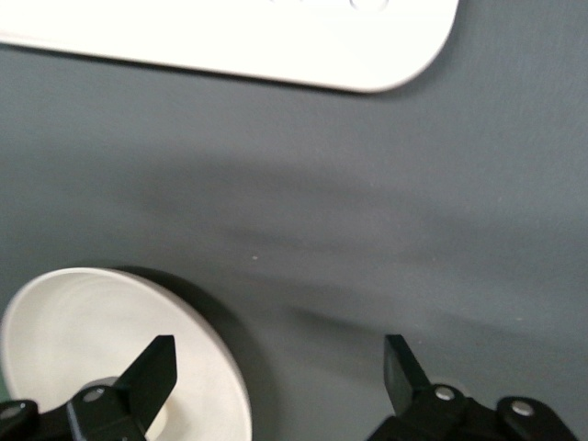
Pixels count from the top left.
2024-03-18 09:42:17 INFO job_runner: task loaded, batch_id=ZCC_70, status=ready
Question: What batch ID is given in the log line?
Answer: ZCC_70

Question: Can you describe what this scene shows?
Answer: A round white dish sits at the lower left, and a white object with a rounded corner is partly visible along the top. Both are on a plain grey surface. Two black gripper fingers with metal screws reach in from the bottom edge.

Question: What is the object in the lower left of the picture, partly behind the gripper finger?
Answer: It is a round, white dish that looks like a shallow bowl or plate.

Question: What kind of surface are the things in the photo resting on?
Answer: They are resting on a plain, dark grey surface.

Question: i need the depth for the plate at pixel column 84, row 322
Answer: about 26.5 cm

